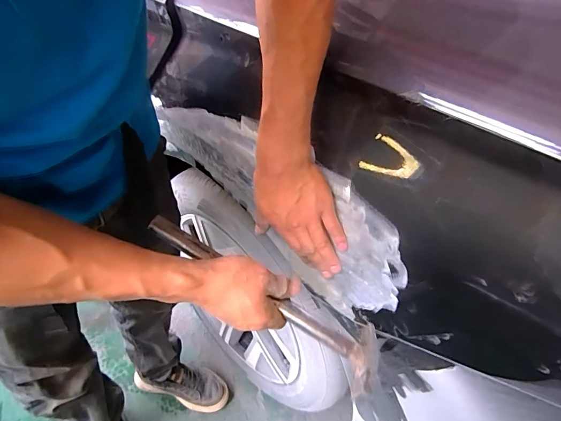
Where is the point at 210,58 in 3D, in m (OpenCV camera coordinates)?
(-0.101, -0.221, 0.529)

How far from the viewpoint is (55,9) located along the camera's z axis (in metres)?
0.205

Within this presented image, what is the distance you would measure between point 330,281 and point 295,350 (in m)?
0.304

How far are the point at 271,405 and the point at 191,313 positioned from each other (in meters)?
0.384

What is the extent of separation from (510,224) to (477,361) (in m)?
0.172

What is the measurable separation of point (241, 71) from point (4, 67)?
0.328 metres

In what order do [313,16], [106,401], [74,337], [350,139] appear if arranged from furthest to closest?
[106,401] > [74,337] > [350,139] > [313,16]

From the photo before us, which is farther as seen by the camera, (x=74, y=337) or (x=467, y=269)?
(x=74, y=337)

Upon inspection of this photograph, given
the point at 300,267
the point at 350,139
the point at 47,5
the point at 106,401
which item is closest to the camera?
the point at 47,5

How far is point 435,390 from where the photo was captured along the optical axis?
0.474 metres

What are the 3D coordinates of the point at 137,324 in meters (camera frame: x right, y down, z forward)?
(-0.316, 0.251, 0.804)

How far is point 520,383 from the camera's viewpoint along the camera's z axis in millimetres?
393

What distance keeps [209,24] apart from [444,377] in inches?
21.87

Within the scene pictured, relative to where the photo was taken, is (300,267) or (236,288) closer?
(236,288)

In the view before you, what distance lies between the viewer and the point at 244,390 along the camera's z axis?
1.061 meters

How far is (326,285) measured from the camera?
51.7 centimetres

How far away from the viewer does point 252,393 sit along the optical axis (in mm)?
1055

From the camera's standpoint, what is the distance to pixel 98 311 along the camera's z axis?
1.162 metres

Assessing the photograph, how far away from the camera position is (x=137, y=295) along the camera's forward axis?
32.9 centimetres

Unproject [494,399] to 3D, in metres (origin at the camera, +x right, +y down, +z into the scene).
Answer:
(0.249, 0.220, 0.425)

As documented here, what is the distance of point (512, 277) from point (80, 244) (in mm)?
398

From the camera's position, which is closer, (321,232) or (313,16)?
(313,16)

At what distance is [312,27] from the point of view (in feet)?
1.103
